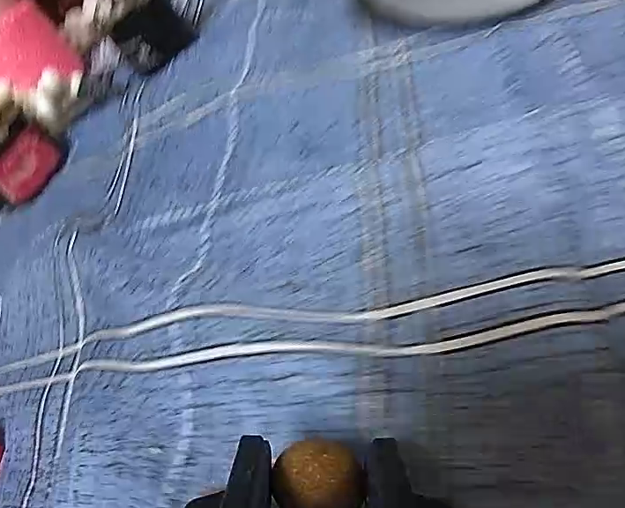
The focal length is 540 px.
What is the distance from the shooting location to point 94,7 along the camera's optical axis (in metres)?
0.465

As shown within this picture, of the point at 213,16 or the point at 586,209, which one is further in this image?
the point at 213,16

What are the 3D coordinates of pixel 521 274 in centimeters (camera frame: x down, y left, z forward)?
(0.5, -5.9, 14.7)

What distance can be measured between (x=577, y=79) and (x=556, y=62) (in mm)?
15

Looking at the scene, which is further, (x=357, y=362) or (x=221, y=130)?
(x=221, y=130)

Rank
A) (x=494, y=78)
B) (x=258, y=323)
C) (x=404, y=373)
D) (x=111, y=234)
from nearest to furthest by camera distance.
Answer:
1. (x=404, y=373)
2. (x=258, y=323)
3. (x=494, y=78)
4. (x=111, y=234)

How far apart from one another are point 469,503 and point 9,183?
1.140 ft

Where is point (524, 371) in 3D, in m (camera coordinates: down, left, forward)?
(0.029, -0.054, 0.130)

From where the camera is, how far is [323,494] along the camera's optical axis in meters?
0.105

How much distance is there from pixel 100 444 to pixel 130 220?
0.112 metres

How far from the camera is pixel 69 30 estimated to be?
46.1 cm

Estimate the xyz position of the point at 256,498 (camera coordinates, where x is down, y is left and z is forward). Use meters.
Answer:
(0.044, 0.010, 0.091)

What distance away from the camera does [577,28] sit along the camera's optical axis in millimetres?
200

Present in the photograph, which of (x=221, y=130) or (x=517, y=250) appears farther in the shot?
(x=221, y=130)

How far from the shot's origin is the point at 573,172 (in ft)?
0.523

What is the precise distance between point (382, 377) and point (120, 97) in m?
0.304

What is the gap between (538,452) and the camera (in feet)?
0.379

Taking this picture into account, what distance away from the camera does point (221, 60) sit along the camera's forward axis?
316 millimetres

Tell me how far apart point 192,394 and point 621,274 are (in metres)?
0.137

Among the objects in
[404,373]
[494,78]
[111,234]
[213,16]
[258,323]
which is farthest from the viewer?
[213,16]

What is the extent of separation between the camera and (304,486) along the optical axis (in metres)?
0.106

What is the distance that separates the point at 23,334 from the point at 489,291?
22.4cm

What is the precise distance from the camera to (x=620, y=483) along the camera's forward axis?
0.333 feet
